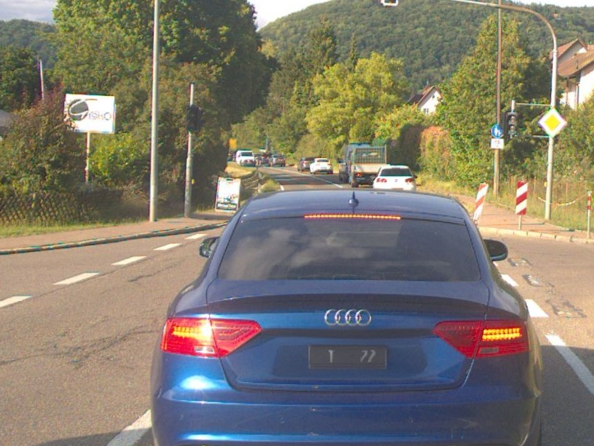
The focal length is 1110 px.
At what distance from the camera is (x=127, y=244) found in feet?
77.2

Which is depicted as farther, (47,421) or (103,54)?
(103,54)

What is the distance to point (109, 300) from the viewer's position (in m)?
13.8

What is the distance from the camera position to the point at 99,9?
70.2m

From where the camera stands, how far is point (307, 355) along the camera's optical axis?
15.3ft

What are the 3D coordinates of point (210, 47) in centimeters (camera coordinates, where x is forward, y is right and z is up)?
(6968, -526, 1030)

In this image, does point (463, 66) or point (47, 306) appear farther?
point (463, 66)

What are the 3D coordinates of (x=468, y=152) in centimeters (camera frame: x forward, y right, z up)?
(5759, 893, 352)

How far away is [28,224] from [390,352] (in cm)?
2488

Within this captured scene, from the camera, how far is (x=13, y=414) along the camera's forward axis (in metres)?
7.36

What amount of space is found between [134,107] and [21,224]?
67.5ft

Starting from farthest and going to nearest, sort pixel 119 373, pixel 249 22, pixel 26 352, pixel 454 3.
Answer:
pixel 249 22
pixel 454 3
pixel 26 352
pixel 119 373

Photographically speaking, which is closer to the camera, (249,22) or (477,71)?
(477,71)

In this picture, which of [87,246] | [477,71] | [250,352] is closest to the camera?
[250,352]

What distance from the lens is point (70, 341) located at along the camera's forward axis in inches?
410

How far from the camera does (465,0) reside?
30461 millimetres

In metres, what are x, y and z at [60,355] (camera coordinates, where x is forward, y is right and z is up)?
(9.69, -1.94, -1.04)

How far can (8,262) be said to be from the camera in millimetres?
19995

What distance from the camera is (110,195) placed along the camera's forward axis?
33284mm

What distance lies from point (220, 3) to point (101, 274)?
55884 millimetres

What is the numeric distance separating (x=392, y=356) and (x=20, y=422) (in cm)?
323

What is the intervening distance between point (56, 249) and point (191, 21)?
4918 centimetres

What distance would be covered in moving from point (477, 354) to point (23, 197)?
28.6m
